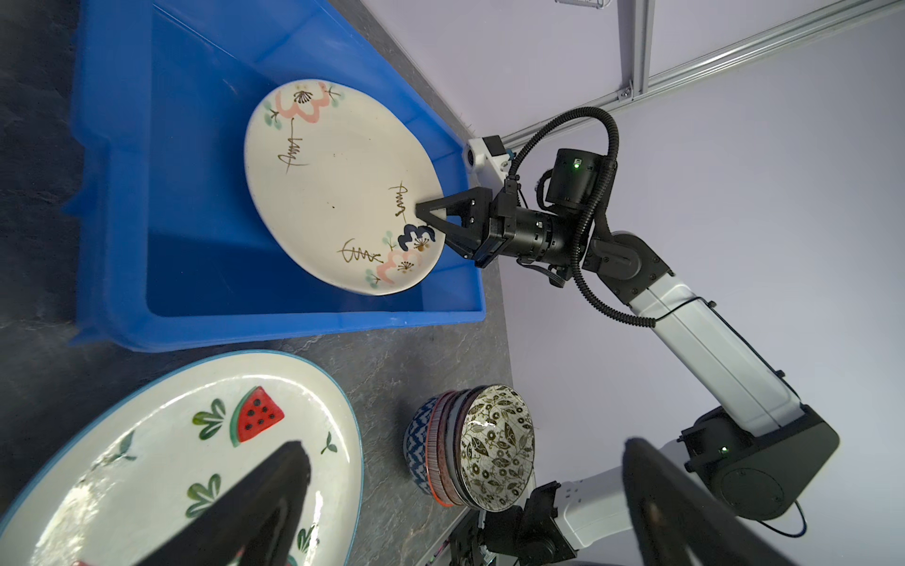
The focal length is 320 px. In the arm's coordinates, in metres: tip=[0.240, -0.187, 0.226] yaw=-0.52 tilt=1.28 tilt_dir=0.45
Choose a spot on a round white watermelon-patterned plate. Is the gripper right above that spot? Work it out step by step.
Round white watermelon-patterned plate: at (152, 462)
Going straight down, the gripper lands at: (146, 456)
Error right in the picture ≈ 0.004 m
Error up in the picture ≈ -0.002 m
Picture right, in the arm's axes = (cos(yaw), sin(yaw)) = (cos(-0.52), sin(-0.52)) = (0.868, -0.497)
Picture up, in the arm's axes = (-sin(yaw), cos(yaw)) = (0.497, 0.868)
Move = error right × picture right + error up × picture up = 0.004 × (0.868, -0.497) + (-0.002) × (0.497, 0.868) = (0.002, -0.004) m
New position = tip + move = (0.240, -0.187) + (0.002, -0.004) = (0.242, -0.191) m
Length of the move = √(0.002² + (-0.004)²) = 0.004 m
Lined up (within 0.02 m)? 0.004 < 0.02, so yes
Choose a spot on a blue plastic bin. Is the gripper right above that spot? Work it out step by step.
Blue plastic bin: at (190, 278)
Going straight down, the gripper lands at: (146, 456)
Error right in the picture ≈ -0.004 m
Error up in the picture ≈ 0.101 m
Picture right, in the arm's axes = (cos(yaw), sin(yaw)) = (cos(-0.52), sin(-0.52)) = (0.868, -0.497)
Picture up, in the arm's axes = (-sin(yaw), cos(yaw)) = (0.497, 0.868)
Move = error right × picture right + error up × picture up = -0.004 × (0.868, -0.497) + 0.101 × (0.497, 0.868) = (0.047, 0.090) m
New position = tip + move = (0.240, -0.187) + (0.047, 0.090) = (0.287, -0.097) m
Length of the move = √(0.047² + 0.090²) = 0.102 m
Lined up (within 0.02 m)? 0.102 ≥ 0.02, so no
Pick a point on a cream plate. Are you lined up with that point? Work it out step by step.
Cream plate: at (341, 173)
Going straight down, the gripper lands at: (146, 456)
Error right in the picture ≈ 0.066 m
Error up in the picture ≈ 0.225 m
Picture right, in the arm's axes = (cos(yaw), sin(yaw)) = (cos(-0.52), sin(-0.52)) = (0.868, -0.497)
Picture up, in the arm's axes = (-sin(yaw), cos(yaw)) = (0.497, 0.868)
Move = error right × picture right + error up × picture up = 0.066 × (0.868, -0.497) + 0.225 × (0.497, 0.868) = (0.169, 0.162) m
New position = tip + move = (0.240, -0.187) + (0.169, 0.162) = (0.409, -0.025) m
Length of the move = √(0.169² + 0.162²) = 0.234 m
Lined up (within 0.02 m)? 0.234 ≥ 0.02, so no
